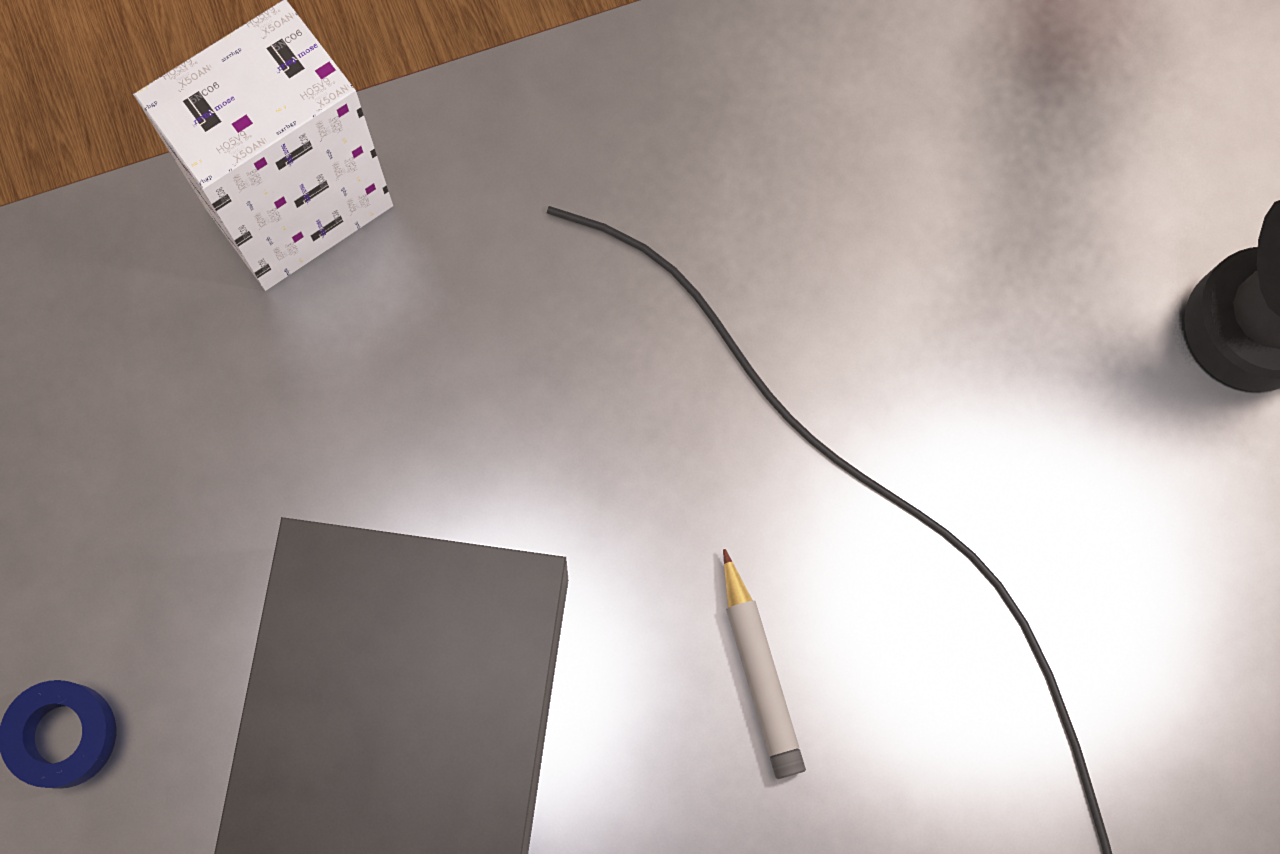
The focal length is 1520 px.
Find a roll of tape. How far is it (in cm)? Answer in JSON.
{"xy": [27, 722], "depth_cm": 83.0}
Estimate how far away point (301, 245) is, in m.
0.893
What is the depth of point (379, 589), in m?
0.788
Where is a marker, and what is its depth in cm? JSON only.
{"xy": [761, 676], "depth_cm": 84.7}
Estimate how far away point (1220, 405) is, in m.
0.913
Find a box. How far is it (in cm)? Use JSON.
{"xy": [271, 142], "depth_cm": 77.3}
